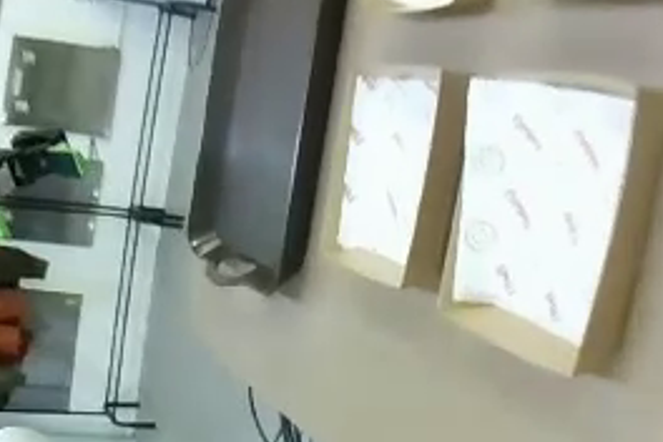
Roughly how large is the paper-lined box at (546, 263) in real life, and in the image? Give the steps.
Physical size ~ 15.1 cm
Endpoints: (533, 364), (571, 80)
Apparent size = sqrt((571 - 533)**2 + (364 - 80)**2) = 287 px
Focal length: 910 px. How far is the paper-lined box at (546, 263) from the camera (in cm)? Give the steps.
Depth = focal length * physical size / apparent size = 910 * 15.1 / 287 = 47.9 cm
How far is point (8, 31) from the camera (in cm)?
375.8
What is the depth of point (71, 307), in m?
4.142
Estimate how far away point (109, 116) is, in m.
4.004
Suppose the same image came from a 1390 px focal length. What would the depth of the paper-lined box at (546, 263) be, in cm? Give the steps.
Depth = focal length * physical size / apparent size = 1390 * 15.1 / 287 = 73.1 cm
